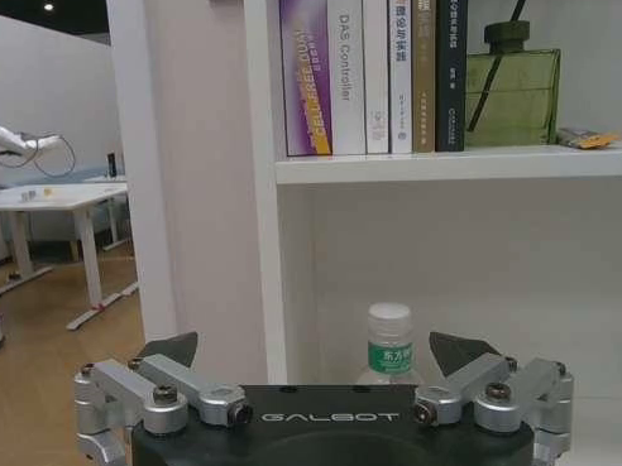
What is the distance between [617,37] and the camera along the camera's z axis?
576 mm

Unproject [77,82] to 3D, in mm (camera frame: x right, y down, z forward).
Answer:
(-2343, -1513, 4855)

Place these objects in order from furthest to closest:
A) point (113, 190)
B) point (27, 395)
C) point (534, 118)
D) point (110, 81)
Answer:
point (110, 81) → point (113, 190) → point (27, 395) → point (534, 118)

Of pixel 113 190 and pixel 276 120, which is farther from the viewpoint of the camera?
pixel 113 190

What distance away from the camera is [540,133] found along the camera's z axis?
488 millimetres

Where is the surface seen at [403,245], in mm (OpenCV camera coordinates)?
(121, 16, 661)

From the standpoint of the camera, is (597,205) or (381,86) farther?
(597,205)

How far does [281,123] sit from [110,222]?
4.44 metres

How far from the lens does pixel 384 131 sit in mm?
450

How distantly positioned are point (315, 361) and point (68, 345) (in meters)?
2.37

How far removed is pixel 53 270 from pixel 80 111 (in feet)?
6.00

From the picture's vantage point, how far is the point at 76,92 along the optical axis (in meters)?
4.83

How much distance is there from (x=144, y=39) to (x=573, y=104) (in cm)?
54.0

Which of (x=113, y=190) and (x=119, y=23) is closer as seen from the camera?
(x=119, y=23)

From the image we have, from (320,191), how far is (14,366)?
93.54 inches

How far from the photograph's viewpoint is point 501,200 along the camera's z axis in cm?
63.2

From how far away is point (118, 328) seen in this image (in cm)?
278.0

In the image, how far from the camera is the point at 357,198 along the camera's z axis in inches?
25.75

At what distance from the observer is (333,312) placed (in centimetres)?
69.4

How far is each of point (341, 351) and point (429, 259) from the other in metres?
0.18

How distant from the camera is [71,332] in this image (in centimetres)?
273.8

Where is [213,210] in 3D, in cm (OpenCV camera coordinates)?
(-13.7, -3.2, 68.9)

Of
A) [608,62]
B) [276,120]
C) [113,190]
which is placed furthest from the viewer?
[113,190]
